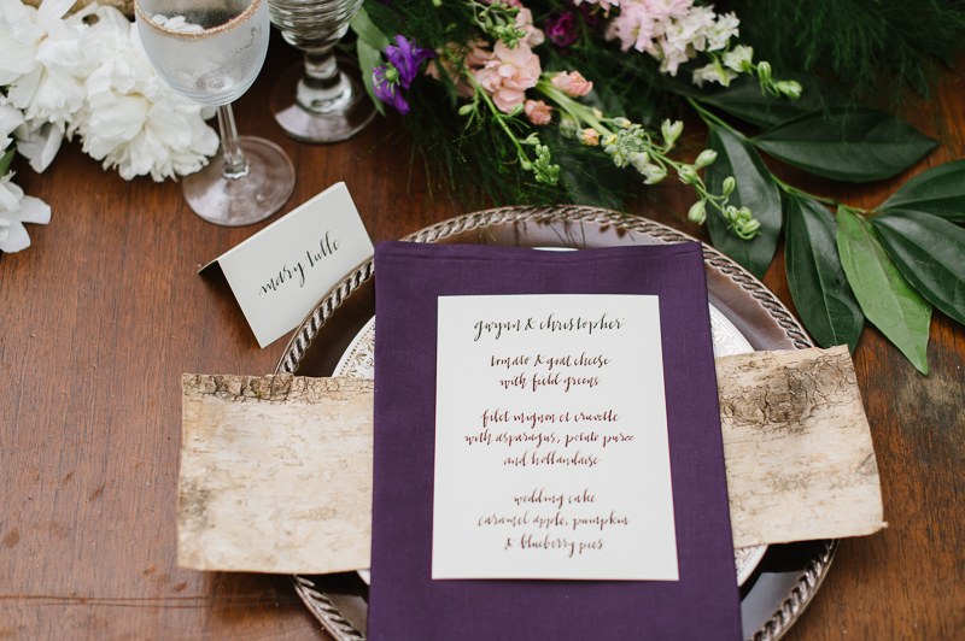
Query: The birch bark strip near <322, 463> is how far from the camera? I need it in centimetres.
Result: I'd estimate 45.3 cm.
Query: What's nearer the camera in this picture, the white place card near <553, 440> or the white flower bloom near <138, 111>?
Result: The white place card sits closer.
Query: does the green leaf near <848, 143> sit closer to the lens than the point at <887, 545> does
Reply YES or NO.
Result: NO
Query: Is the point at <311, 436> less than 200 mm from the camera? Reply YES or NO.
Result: NO
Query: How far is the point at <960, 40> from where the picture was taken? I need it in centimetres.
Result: About 63.7 cm from the camera.
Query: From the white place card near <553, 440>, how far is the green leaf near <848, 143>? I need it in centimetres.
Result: Just about 31.2 cm.
